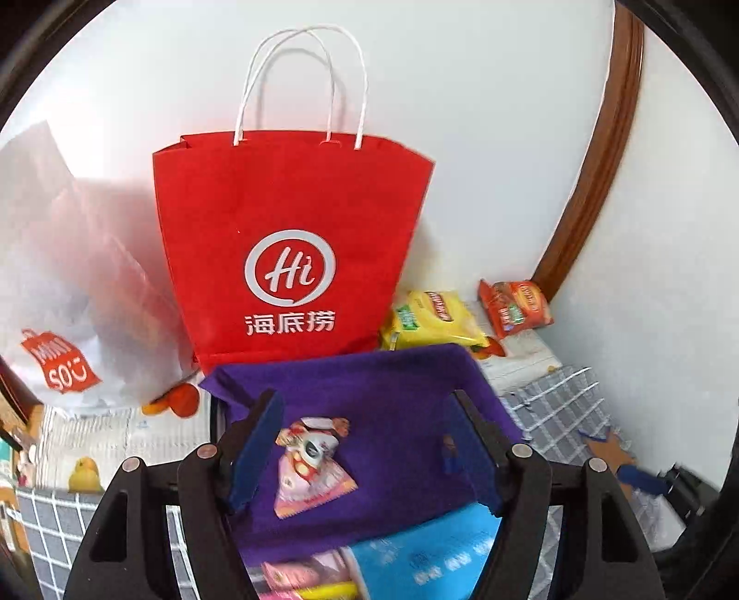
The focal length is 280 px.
- Looking at this photo, what's the depth of the spot at (377, 449), in inches? Digits only.
= 11.3
- distance from the plain white wall at (485, 116) to the spot at (201, 377), in inches? Digits only.
= 20.5
- what is distance of the spot at (177, 119) to the camera
Measure in inches. Digits only.
= 7.2
- What distance separates the plain white wall at (485, 116) from the camera, in inches? Digits only.
= 11.4
